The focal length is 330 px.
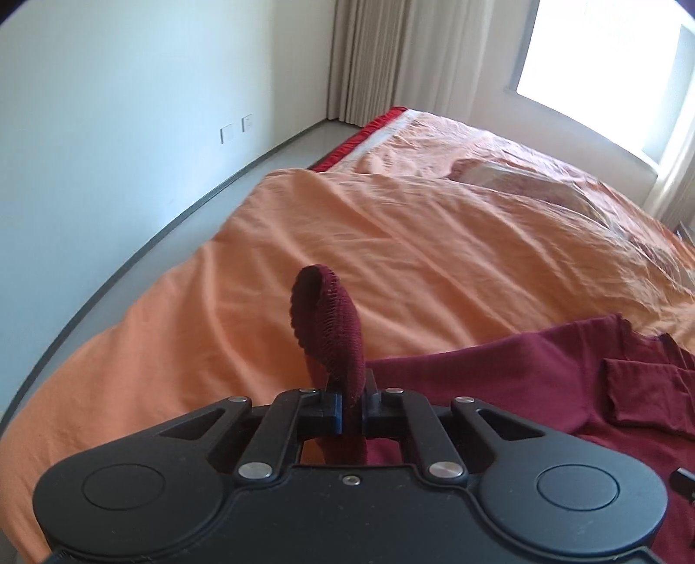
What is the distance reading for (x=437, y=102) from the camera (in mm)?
2035

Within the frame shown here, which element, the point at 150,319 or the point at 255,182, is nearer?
the point at 150,319

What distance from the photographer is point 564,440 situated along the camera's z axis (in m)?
0.06

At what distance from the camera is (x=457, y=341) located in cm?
31.5

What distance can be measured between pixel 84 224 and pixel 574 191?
150.8 cm

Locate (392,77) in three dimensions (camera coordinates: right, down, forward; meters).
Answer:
(0.297, -1.683, 2.023)

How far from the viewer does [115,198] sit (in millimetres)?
994

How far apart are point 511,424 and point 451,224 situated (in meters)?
0.38

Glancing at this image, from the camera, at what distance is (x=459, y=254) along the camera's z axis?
39.0cm

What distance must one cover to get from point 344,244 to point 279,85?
6.176ft

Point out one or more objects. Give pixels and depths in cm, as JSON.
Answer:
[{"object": "orange bedcover", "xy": [391, 260], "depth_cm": 34.8}, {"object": "grey floor", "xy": [295, 156], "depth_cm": 193.8}]

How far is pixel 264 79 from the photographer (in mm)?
1513

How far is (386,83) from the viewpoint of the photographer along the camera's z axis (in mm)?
2064

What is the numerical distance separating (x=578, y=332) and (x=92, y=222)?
57.43 inches

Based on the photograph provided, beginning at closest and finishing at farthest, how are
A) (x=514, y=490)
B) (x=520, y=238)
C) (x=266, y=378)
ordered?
1. (x=514, y=490)
2. (x=266, y=378)
3. (x=520, y=238)

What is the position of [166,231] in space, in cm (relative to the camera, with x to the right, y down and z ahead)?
(-89.5, -33.5, 135.9)

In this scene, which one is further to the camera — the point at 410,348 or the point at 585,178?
the point at 585,178

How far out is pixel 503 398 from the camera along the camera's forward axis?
27.8 cm
